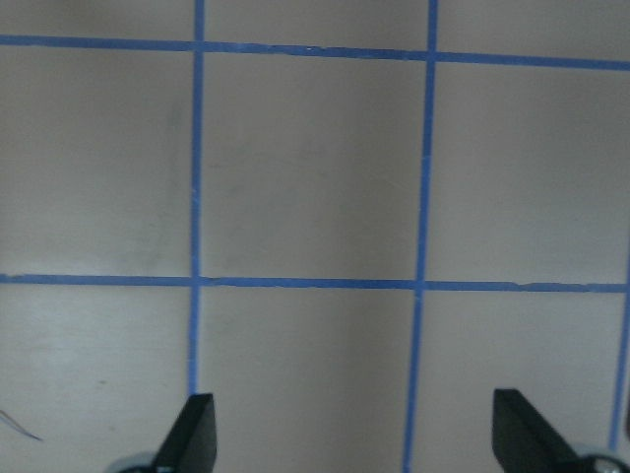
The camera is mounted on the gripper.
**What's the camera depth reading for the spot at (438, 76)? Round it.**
47 centimeters

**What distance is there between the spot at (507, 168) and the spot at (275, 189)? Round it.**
25 centimeters

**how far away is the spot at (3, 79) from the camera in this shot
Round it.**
45 centimeters

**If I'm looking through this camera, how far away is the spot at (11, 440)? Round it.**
48 centimeters

